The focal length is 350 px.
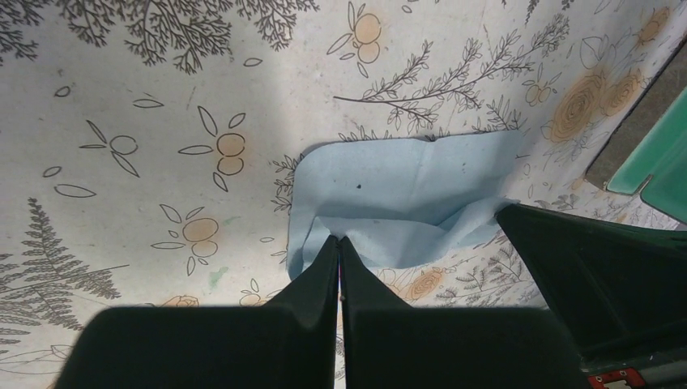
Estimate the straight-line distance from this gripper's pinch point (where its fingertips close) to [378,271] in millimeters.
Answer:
62

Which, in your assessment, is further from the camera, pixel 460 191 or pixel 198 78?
pixel 460 191

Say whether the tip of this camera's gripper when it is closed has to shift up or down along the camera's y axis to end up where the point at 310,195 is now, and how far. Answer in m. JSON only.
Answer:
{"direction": "up", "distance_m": 0.020}

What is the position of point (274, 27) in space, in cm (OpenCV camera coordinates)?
(-2.1, -5.1, 10.5)

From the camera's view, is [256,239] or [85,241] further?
[256,239]

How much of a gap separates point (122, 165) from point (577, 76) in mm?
216

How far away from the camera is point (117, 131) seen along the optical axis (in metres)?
0.101

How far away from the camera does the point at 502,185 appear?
0.694 ft

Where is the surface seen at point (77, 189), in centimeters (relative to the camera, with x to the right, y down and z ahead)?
(-8.1, -0.3, 10.5)

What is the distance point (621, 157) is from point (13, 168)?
0.310m

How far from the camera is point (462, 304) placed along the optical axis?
28.3cm

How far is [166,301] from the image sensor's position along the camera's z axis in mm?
144

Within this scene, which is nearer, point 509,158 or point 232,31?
point 232,31

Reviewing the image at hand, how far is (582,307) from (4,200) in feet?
0.764

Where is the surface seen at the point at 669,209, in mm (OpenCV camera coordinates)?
(244, 8, 260)

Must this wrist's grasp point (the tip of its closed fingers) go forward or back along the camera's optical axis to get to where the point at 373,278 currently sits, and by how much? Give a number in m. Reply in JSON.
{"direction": "back", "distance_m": 0.052}

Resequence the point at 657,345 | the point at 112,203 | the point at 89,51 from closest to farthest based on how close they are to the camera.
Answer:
1. the point at 89,51
2. the point at 112,203
3. the point at 657,345

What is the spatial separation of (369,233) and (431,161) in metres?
0.046

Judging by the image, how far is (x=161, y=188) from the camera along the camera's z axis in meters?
0.116

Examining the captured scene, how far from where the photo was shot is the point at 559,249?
0.585 feet

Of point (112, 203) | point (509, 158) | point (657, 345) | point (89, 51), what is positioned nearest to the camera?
point (89, 51)

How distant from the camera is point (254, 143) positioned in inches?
4.84

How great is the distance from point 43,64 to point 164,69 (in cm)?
2.7

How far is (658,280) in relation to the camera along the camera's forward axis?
0.496 feet

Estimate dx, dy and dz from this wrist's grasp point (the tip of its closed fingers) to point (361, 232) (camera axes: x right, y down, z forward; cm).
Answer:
(1.0, -0.2, 2.0)

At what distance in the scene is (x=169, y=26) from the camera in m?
0.093

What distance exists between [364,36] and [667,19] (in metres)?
0.193
